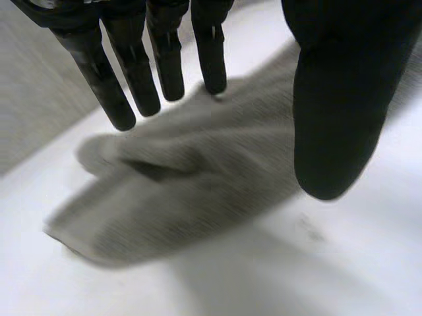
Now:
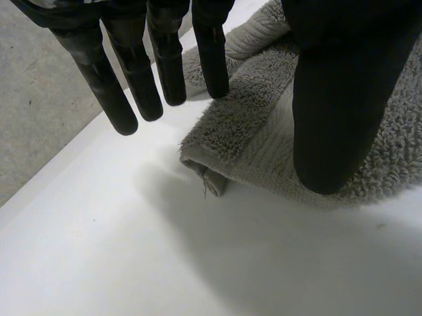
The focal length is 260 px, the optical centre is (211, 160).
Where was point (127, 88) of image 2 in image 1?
[72, 128]
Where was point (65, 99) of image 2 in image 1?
[12, 134]
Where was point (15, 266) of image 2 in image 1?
out of view
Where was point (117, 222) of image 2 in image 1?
[33, 253]
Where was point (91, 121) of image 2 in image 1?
[34, 153]
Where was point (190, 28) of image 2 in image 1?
hidden
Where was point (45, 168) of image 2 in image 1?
out of view
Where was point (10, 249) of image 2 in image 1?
out of view
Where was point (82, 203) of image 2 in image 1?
[9, 233]
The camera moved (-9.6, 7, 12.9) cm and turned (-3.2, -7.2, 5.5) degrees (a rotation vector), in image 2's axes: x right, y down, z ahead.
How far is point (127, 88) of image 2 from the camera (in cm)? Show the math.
In image 1: (72, 128)
Lens distortion: small
With the camera's turn undone = (72, 128) rotated by (3.2, 7.2, -5.5) degrees = (108, 127)
Parallax in y = 127 − 88 = 39 px
Pixels from centre = 127 − 160 = -33 px
Depth = (focal length × move down − pixels from centre × move ahead) / parallax = (260 × 7 − (-33) × 12.9) / 39 = (1820 − (-425.7)) / 39 = 2245.7 / 39 = 57.6 cm
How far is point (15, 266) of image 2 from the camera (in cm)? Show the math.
In image 1: out of view, so can't triangulate
Estimated depth ≈ 33.4 cm
